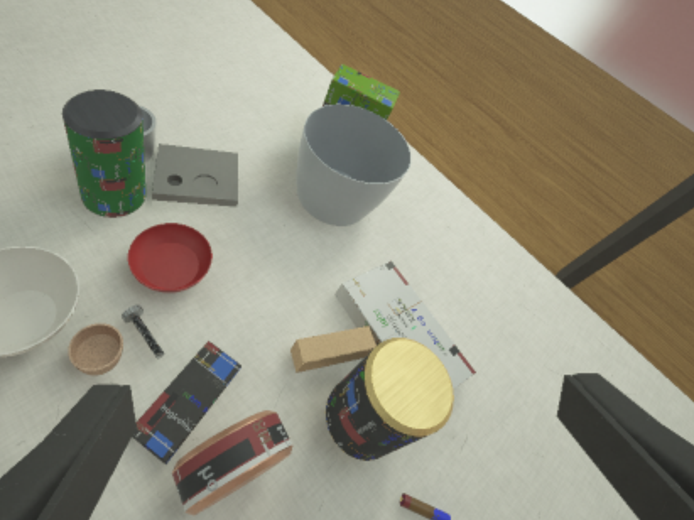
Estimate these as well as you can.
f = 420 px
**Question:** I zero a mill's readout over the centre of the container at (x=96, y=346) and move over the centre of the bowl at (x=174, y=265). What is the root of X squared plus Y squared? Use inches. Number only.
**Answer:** 4.2

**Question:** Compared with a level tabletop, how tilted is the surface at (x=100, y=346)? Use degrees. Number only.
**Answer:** 0

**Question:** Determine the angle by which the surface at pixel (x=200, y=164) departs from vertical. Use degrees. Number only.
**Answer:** 90

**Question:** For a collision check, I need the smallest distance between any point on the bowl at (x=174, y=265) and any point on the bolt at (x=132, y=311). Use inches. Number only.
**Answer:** 0.7

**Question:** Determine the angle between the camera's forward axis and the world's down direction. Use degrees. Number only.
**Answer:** 39

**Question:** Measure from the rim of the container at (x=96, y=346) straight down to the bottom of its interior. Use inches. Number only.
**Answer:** 0.6

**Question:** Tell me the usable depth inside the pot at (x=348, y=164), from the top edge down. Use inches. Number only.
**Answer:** 3.8

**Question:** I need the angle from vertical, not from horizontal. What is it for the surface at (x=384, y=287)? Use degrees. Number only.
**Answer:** 90

